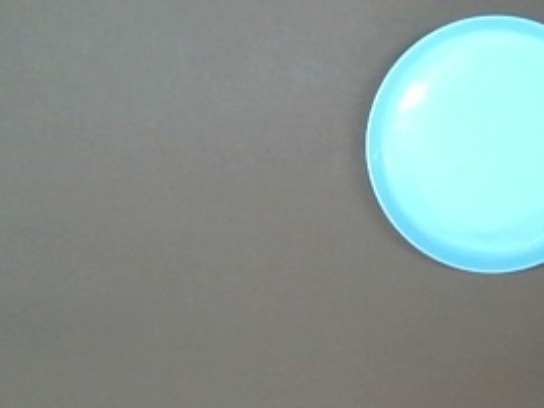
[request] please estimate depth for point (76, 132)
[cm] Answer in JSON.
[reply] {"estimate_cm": 66.4}
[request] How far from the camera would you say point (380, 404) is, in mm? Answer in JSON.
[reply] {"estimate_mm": 616}
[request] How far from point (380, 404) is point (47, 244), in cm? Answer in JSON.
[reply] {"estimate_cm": 29.8}
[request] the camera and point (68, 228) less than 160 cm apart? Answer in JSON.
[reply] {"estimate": true}
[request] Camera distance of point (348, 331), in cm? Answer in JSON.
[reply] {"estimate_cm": 61.8}
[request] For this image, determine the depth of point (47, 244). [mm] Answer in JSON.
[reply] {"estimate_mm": 679}
